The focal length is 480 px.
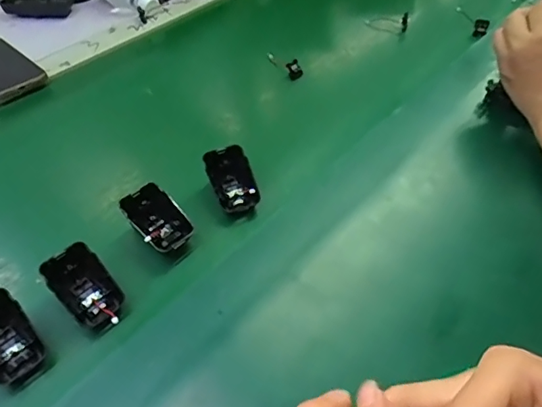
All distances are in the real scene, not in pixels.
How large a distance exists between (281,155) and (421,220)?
0.608 m

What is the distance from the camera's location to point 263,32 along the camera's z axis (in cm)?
96.5

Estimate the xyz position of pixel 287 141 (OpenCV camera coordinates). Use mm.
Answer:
(35, -134, 1046)

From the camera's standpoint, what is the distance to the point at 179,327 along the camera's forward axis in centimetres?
41.1

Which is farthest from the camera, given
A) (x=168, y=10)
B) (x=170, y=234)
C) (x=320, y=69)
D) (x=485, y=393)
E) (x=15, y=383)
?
(x=320, y=69)

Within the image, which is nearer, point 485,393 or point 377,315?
point 485,393

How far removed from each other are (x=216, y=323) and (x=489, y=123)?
16.51 inches

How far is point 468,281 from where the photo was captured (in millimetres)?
443

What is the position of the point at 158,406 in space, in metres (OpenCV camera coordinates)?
(-0.085, 0.152, 0.364)

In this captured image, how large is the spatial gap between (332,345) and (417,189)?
0.206 metres

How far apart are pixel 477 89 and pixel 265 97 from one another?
18.81 inches

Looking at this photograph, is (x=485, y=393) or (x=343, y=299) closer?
(x=485, y=393)

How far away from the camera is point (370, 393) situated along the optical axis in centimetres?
19.9

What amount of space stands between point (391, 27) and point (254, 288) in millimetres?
518

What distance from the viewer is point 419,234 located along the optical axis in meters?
0.474

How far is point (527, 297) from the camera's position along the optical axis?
17.18 inches

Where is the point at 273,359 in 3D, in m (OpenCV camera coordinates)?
(0.002, 0.123, 0.383)

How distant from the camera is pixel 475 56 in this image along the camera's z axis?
724 millimetres

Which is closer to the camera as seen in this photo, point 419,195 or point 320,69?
point 419,195

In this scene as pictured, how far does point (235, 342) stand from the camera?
0.393 metres

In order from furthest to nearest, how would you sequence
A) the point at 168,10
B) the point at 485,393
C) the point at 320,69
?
the point at 320,69 > the point at 168,10 > the point at 485,393

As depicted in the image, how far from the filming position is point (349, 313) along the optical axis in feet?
1.344

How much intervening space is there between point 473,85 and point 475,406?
1.672 feet
